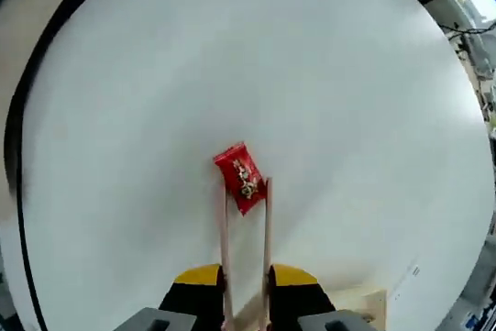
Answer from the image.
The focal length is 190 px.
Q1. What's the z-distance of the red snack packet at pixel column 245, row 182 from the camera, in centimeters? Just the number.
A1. 12.4

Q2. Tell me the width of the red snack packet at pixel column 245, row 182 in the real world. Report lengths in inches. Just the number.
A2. 0.9

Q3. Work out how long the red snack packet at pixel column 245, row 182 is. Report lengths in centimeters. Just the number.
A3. 4.0

